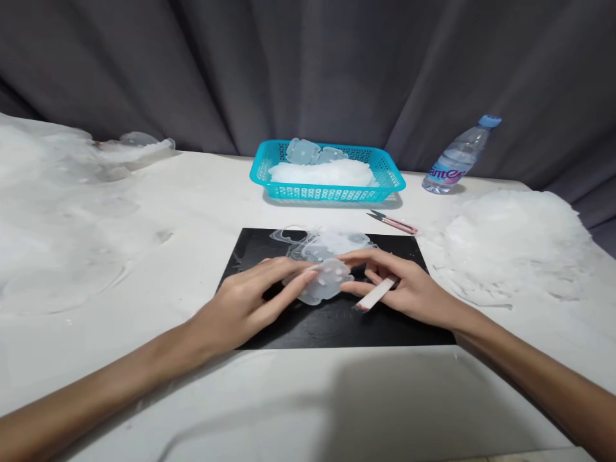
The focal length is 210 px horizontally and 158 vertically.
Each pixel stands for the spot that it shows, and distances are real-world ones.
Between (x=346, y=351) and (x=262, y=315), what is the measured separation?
10.6 centimetres

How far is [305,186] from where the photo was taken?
36.4cm

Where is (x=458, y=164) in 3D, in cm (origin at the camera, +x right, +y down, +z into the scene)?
(31.0, -18.4, 38.4)

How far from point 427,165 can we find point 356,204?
27.7 cm

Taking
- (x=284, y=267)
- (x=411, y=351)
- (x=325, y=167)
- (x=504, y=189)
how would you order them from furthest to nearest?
1. (x=325, y=167)
2. (x=504, y=189)
3. (x=411, y=351)
4. (x=284, y=267)

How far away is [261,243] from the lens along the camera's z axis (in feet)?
1.09

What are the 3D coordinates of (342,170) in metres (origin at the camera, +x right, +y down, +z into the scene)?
(0.071, -0.164, 0.414)

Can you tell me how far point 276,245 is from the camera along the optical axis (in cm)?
33.3

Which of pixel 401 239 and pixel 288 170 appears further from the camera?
pixel 288 170

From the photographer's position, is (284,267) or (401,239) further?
(401,239)

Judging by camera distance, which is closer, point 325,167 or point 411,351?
point 411,351

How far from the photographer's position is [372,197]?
0.40 meters

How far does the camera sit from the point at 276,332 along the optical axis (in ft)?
0.80

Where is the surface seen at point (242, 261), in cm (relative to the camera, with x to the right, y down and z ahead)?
(-9.0, 5.6, 30.5)

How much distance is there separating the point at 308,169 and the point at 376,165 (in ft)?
0.55

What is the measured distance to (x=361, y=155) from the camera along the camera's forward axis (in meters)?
0.48

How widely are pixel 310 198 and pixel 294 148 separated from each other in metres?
0.18

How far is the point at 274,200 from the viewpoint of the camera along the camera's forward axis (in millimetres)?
404

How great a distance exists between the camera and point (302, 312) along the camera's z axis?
0.25 meters

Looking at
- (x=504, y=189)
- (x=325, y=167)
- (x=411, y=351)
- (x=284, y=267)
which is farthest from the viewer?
(x=325, y=167)

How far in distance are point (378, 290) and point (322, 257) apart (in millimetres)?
115

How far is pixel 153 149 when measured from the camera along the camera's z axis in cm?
46.2

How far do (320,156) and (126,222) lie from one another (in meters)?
0.39
